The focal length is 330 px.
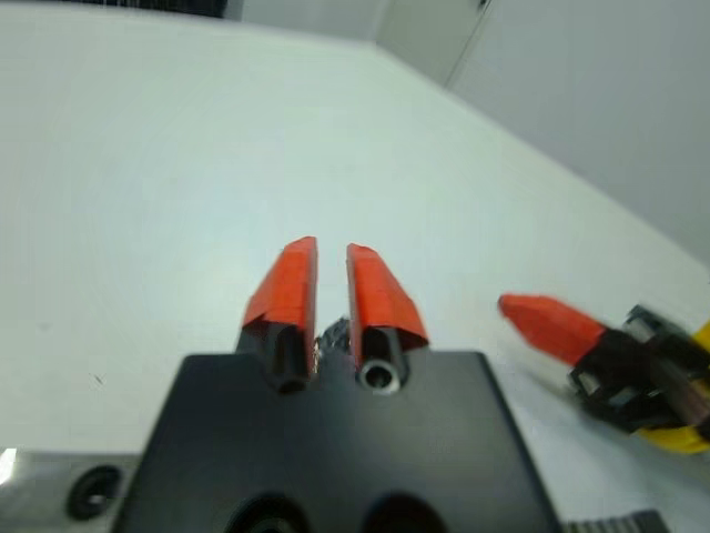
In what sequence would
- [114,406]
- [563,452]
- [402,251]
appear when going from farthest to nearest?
[402,251] → [563,452] → [114,406]

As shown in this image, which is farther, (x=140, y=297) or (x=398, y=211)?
(x=398, y=211)

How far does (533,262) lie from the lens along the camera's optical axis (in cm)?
34.9

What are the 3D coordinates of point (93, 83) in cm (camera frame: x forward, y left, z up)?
(28.3, 20.8, 16.9)

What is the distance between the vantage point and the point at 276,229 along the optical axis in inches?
9.62

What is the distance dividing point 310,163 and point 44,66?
0.784ft

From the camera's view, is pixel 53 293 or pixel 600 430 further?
pixel 600 430

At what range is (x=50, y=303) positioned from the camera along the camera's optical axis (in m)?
0.15

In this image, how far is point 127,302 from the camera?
0.17 meters

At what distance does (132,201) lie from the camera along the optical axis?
213 mm

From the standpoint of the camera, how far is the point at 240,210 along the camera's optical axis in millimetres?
245

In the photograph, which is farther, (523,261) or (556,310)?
(523,261)

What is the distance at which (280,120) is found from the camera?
14.23 inches

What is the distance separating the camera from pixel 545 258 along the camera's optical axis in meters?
0.36

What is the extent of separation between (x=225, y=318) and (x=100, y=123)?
0.20 meters

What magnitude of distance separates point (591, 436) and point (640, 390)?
0.04m

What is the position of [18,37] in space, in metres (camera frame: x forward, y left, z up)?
(0.289, 0.291, 0.223)

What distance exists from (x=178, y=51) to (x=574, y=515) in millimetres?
538

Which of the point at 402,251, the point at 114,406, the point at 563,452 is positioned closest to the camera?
the point at 114,406

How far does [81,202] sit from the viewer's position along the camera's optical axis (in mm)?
197

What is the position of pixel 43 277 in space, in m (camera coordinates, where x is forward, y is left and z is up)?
(0.159, 0.141, 0.002)

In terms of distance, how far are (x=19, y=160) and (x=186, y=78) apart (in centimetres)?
20.5

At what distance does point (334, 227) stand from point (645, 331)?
21.3 centimetres
